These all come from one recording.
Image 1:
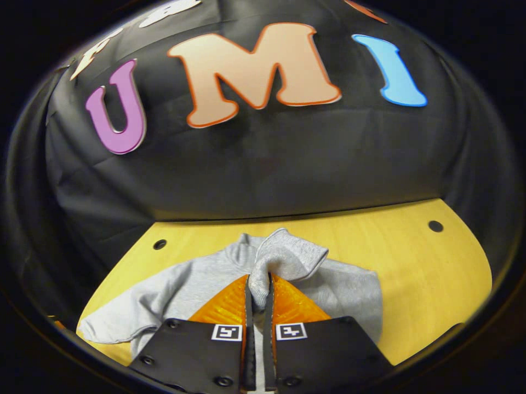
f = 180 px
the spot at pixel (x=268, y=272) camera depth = 134 millimetres.
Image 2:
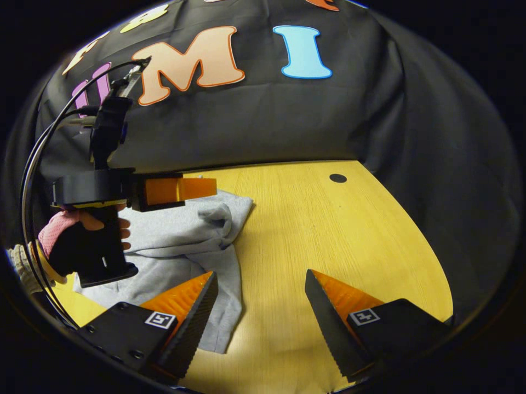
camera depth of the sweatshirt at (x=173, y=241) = 287 millimetres.
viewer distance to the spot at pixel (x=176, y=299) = 88 millimetres.
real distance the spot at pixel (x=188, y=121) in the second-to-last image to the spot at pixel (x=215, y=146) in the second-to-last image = 102 millimetres.
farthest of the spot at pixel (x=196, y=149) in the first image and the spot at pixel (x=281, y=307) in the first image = The spot at pixel (x=196, y=149) in the first image.
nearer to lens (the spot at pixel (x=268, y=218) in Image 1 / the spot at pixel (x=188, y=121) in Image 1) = The spot at pixel (x=188, y=121) in Image 1.
